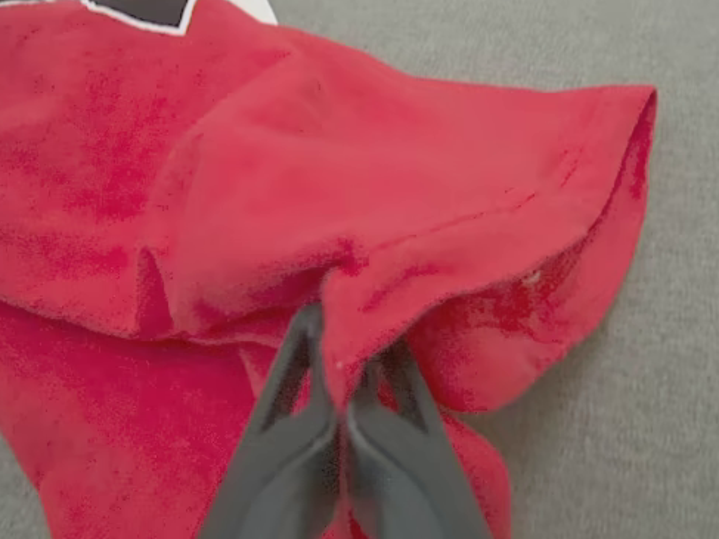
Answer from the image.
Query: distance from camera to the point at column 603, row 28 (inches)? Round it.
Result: 12 in
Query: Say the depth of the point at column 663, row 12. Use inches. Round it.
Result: 12 in
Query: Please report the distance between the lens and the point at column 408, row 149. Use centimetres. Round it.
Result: 20 cm
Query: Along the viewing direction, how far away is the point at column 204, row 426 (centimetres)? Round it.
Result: 17 cm
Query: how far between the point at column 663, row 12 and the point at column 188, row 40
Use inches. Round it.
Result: 8 in
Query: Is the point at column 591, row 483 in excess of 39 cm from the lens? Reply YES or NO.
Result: NO
